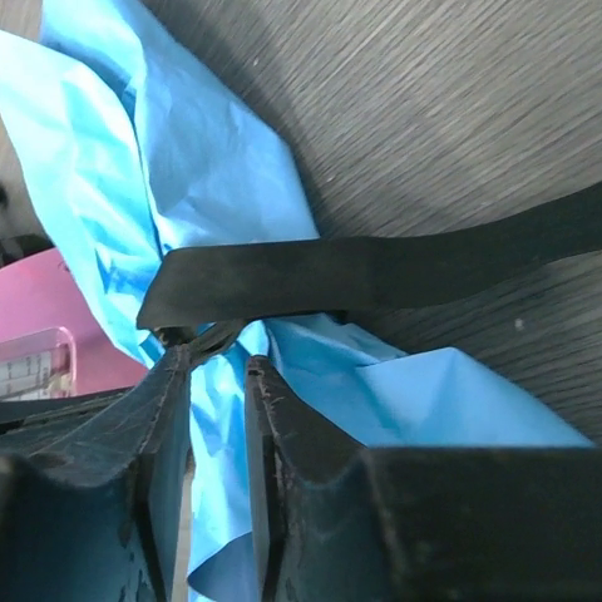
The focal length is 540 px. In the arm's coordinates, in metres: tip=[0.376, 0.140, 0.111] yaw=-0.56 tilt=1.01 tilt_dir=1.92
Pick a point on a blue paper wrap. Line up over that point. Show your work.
Blue paper wrap: pixel (158, 168)
Spot straight below the gripper: (418, 296)
Error right in the image ≈ -0.070 m
Error up in the image ≈ 0.046 m
Image right, in the arm's axes = (cos(yaw), sin(yaw)) = (cos(-0.56), sin(-0.56)) = (0.847, -0.531)
Image up, in the arm's axes = (-sin(yaw), cos(yaw)) = (0.531, 0.847)
Move = error right × image right + error up × image up = -0.070 × (0.847, -0.531) + 0.046 × (0.531, 0.847) = (-0.035, 0.076) m
Target = tip + move = (0.376, 0.140) + (-0.035, 0.076) = (0.341, 0.216) m
Length of the move = √((-0.035)² + 0.076²) = 0.084 m
Lined up to begin with (within 0.02 m)? 0.084 ≥ 0.02, so no
